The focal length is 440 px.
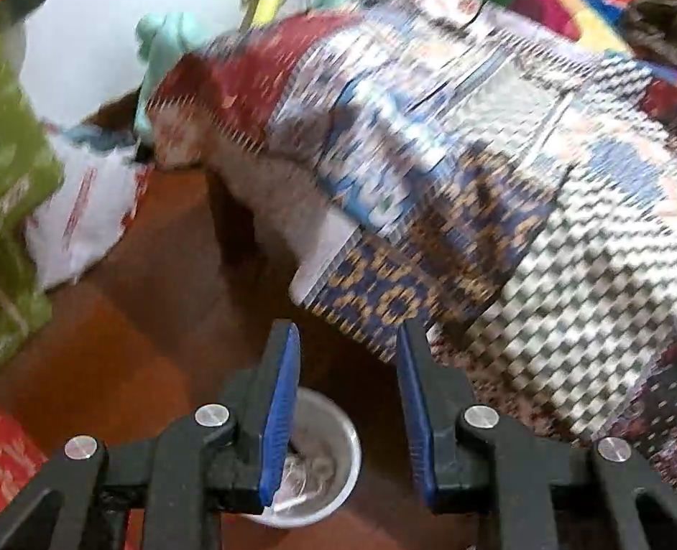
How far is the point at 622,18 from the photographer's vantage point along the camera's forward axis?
2.169 feet

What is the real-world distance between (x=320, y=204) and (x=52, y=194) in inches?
15.57

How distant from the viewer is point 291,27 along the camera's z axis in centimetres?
46.0

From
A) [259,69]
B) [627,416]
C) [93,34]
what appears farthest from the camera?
[93,34]

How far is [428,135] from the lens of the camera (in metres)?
0.41

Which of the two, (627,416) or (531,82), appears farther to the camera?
(531,82)

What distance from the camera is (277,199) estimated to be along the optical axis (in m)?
0.51

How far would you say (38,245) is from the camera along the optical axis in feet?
2.38

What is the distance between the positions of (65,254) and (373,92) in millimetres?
696

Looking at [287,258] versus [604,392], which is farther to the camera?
[287,258]

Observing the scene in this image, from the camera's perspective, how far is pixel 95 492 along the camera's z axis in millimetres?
65

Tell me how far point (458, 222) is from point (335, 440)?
0.34 metres

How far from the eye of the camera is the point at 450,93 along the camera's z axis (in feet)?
1.49

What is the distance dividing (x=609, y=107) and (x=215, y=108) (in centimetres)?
55.5

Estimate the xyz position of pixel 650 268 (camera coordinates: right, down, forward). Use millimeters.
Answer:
(316, 3, 369)

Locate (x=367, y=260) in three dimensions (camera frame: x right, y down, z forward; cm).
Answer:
(2.9, -1.4, 44.0)

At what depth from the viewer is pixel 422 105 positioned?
43.2 cm

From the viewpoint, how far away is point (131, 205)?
0.87 metres

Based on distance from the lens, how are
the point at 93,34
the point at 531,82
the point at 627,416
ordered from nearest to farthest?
1. the point at 627,416
2. the point at 531,82
3. the point at 93,34

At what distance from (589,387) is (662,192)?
26.5 cm

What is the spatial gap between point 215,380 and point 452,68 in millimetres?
626

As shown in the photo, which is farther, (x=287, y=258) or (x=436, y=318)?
(x=287, y=258)

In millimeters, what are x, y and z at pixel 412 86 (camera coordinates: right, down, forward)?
(77, -196, 427)
